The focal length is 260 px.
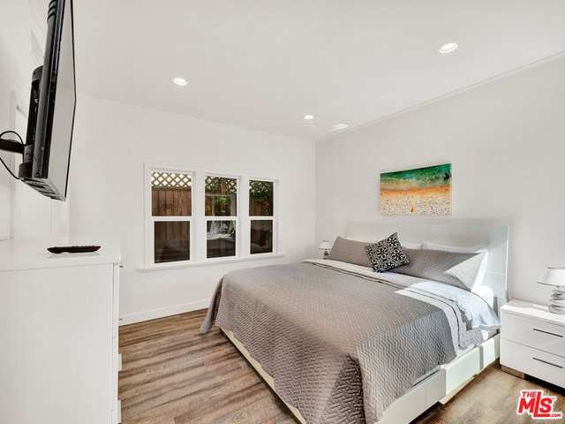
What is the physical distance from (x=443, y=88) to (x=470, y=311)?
2.21m

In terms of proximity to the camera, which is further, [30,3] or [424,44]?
[424,44]

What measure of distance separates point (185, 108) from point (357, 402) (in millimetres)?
3352

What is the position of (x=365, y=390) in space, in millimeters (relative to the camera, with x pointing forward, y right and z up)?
(1266, 406, -870)

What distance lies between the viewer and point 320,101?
3.04 meters

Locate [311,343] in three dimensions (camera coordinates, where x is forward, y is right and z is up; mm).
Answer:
(1473, 162, -742)

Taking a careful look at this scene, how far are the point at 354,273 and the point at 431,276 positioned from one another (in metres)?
0.72

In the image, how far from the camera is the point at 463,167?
2.82m

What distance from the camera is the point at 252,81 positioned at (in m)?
2.60

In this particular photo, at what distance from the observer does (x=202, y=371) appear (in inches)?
85.2

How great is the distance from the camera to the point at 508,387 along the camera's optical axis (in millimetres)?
2004

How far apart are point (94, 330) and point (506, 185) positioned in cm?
330

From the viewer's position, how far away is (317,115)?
3.46 m

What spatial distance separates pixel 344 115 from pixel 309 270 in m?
2.09

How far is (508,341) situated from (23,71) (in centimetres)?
400

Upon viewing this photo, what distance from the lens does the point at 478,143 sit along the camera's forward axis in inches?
106

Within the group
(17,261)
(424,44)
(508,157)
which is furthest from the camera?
(508,157)

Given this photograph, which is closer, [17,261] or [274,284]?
[17,261]

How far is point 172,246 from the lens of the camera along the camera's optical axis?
11.6ft

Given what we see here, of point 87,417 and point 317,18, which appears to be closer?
point 87,417

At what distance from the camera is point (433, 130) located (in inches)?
121

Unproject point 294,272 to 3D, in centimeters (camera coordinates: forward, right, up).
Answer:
(283, 13, -66)

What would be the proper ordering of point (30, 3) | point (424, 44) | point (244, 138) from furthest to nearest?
point (244, 138), point (424, 44), point (30, 3)
